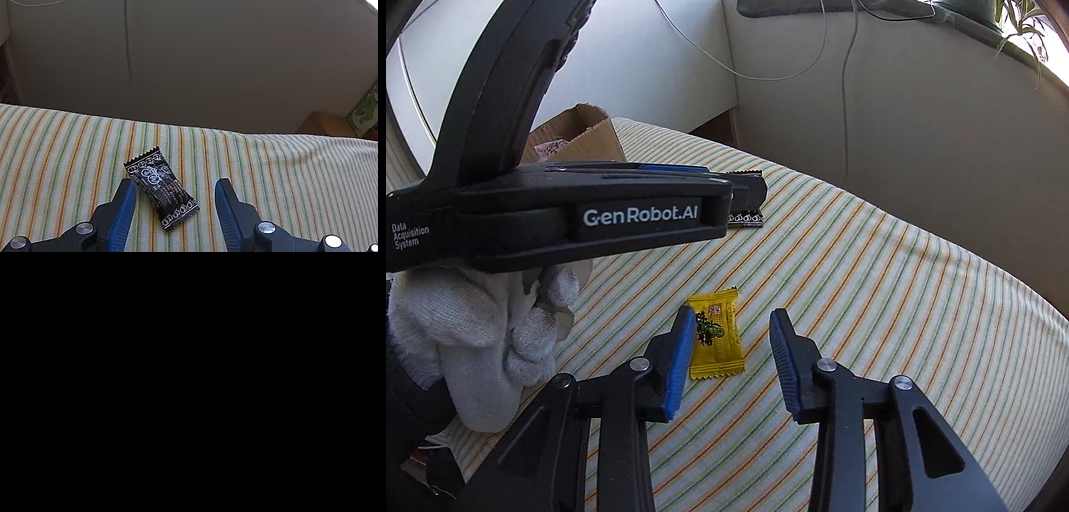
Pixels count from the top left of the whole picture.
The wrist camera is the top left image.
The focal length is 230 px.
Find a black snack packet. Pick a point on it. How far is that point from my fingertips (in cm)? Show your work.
Where the fingertips would meet: at (175, 185), depth ≈ 13.1 cm
Black snack packet: at (161, 193), depth ≈ 13.8 cm
Forward = object depth − fingertip depth = 13.8 − 13.1 = 0.7 cm
Right of the fingertips ≈ -0.8 cm
Down from the fingertips ≈ 0.7 cm
Total distance = √(forward² + right² + down²) = √(0.7² + (-0.8)² + 0.7²) = 1.3 cm
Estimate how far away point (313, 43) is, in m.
0.51
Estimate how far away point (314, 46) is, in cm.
50.9
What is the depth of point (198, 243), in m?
0.13
